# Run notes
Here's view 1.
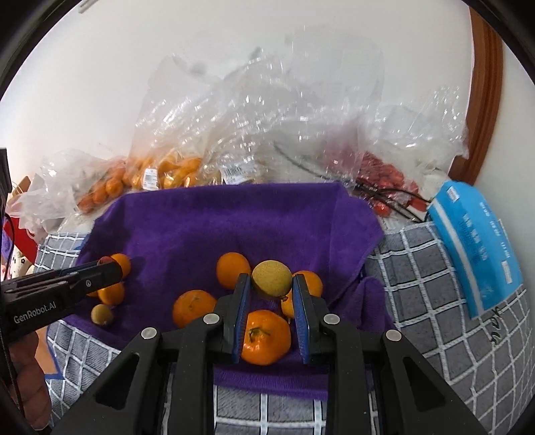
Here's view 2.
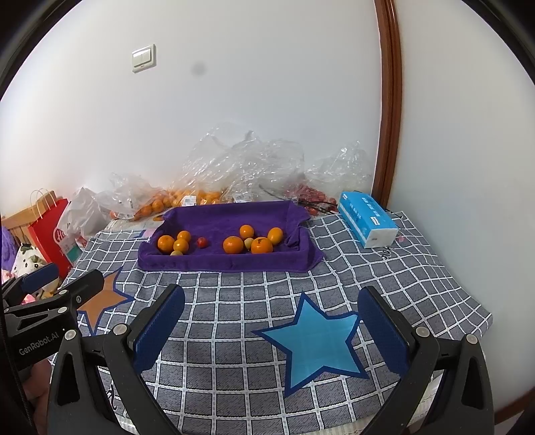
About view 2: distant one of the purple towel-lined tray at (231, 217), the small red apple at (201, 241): purple towel-lined tray
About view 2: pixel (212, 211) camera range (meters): 0.532
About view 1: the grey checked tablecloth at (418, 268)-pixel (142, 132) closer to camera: grey checked tablecloth at (418, 268)
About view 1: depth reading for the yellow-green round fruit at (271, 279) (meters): 0.112
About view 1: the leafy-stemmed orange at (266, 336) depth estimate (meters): 0.125
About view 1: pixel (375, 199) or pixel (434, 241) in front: pixel (434, 241)
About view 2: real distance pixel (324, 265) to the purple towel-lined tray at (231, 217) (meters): 0.275
